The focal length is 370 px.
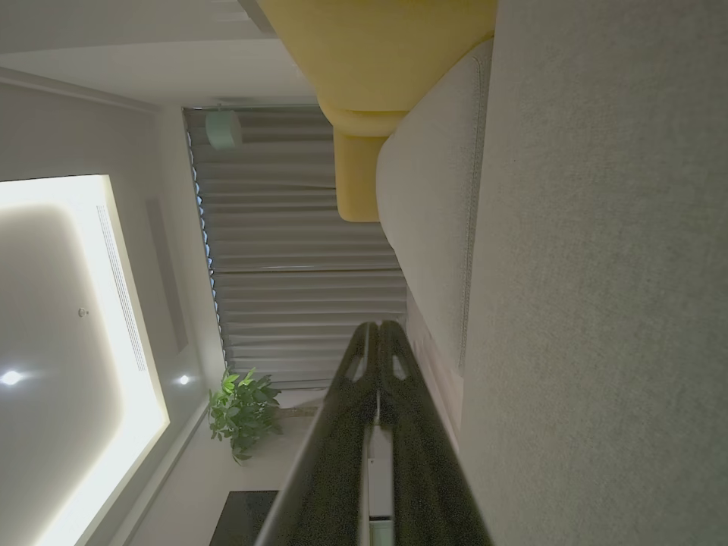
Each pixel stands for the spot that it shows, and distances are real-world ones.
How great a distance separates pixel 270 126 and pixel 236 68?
151.6cm

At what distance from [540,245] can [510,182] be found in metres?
0.074

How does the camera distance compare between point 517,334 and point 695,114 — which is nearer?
point 695,114

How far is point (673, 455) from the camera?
0.134 metres

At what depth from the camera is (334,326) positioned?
4085mm

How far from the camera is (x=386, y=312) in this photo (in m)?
3.992

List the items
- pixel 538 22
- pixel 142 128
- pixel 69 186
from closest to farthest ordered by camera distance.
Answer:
1. pixel 538 22
2. pixel 69 186
3. pixel 142 128

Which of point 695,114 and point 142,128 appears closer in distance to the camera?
point 695,114

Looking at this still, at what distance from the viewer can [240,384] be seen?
3.553m

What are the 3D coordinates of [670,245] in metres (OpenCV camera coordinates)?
(0.119, -0.011, 0.141)

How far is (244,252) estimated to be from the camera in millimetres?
3867

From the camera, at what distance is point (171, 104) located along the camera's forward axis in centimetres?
334.4

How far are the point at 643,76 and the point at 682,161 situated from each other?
4.6cm

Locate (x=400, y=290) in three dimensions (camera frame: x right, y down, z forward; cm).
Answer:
(38.3, 19.3, 395.5)

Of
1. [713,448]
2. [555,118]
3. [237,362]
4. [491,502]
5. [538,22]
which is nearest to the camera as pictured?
[713,448]

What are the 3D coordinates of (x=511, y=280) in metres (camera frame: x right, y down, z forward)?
(0.113, 0.006, 0.283)

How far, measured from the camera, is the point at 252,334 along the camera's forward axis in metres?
4.100

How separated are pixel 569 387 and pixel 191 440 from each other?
3.959m

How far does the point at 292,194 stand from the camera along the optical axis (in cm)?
372.2

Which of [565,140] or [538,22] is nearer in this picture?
[565,140]

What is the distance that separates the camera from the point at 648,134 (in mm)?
153

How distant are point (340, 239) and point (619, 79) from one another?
3685 mm

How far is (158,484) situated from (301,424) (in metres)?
1.257
